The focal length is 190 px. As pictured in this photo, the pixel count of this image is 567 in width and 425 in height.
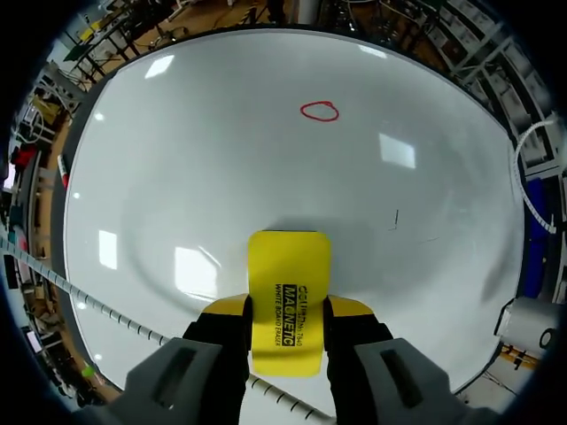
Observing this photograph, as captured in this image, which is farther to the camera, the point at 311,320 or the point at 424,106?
the point at 424,106

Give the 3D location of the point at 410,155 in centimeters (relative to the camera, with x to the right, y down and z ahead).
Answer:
(11.5, -5.7, 14.1)

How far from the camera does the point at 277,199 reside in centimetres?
13.6

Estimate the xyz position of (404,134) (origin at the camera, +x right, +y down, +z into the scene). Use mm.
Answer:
(113, -80, 143)

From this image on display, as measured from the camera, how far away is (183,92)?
0.144 m

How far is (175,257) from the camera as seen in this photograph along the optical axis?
131 millimetres

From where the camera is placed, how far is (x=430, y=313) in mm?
130

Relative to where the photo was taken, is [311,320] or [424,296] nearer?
[311,320]

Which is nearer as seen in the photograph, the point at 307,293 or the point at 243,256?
the point at 307,293

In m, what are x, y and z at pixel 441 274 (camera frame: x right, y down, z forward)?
(0.153, 0.057, 0.133)

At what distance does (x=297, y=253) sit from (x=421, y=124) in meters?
0.186

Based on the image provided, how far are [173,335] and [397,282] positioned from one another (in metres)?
0.209

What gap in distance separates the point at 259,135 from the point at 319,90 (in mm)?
74

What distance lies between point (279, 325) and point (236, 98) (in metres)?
0.186

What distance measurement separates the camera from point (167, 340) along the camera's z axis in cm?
12.4

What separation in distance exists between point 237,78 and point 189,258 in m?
0.175

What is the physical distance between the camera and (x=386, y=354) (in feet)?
0.164

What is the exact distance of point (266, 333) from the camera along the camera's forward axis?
0.337 feet

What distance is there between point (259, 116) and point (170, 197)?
0.334ft

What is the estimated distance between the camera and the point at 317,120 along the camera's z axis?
0.141 metres

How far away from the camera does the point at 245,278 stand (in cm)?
13.1
